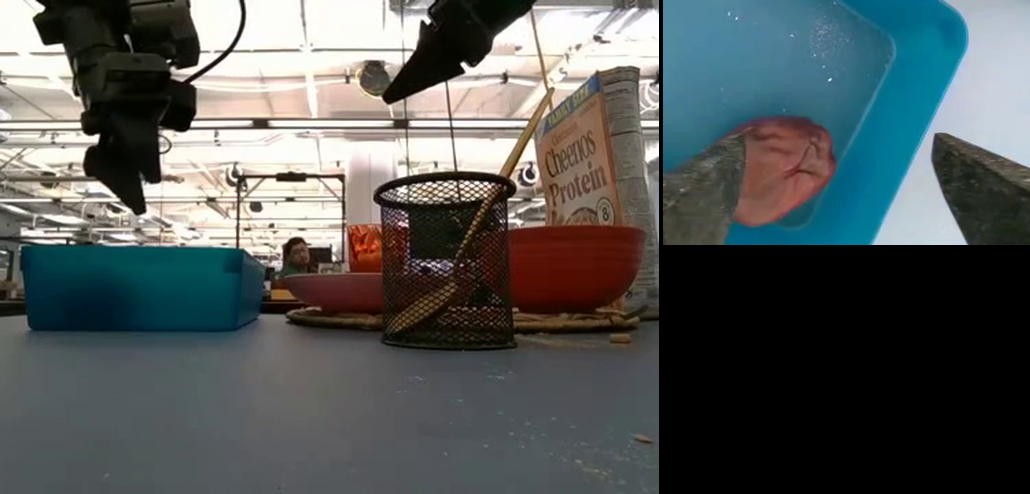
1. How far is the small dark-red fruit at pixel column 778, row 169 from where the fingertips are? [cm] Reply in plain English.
Straight-line range from the fingertips to the small dark-red fruit at pixel column 778, row 169: 6.9 cm.
